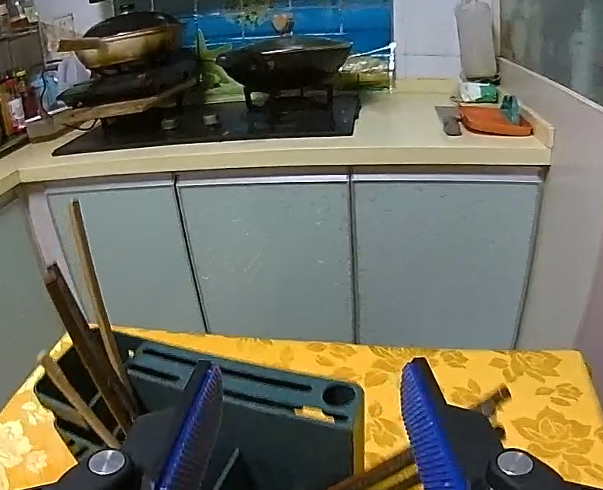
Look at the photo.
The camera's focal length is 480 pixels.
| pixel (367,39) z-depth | 1291 millimetres |
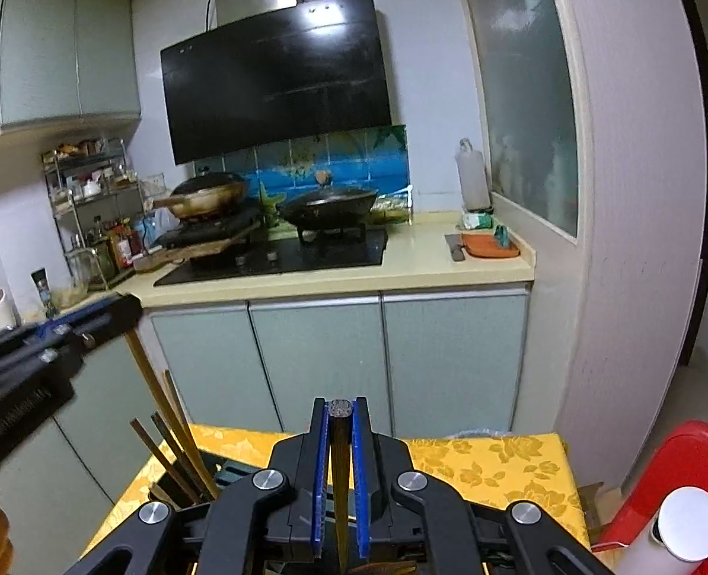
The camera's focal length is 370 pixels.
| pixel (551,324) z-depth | 728 millimetres |
